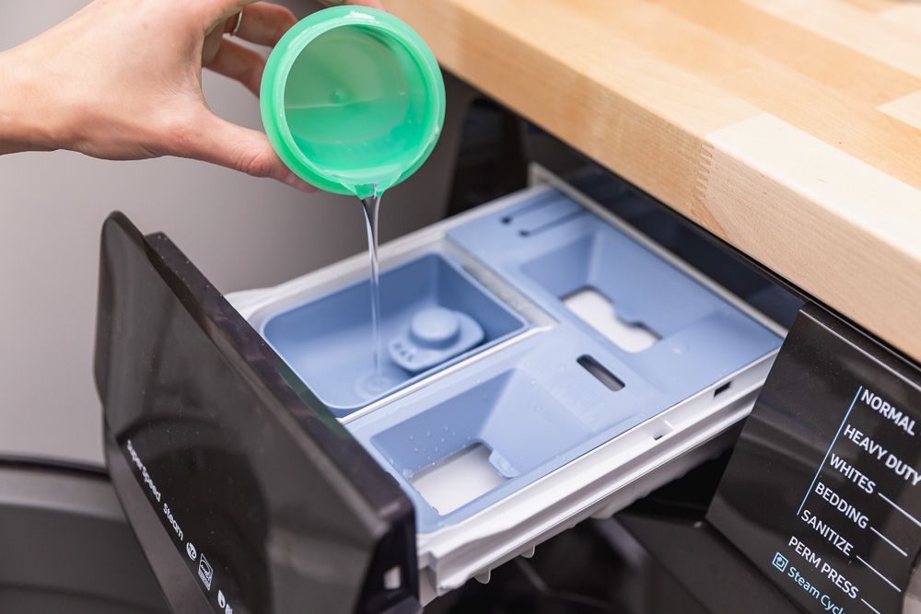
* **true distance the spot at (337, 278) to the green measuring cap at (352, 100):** 74 millimeters.
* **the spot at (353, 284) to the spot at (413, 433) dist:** 79 millimeters.
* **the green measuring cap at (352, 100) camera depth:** 463 millimeters.
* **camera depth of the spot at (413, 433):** 450 millimeters.
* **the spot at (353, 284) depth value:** 505 millimeters.
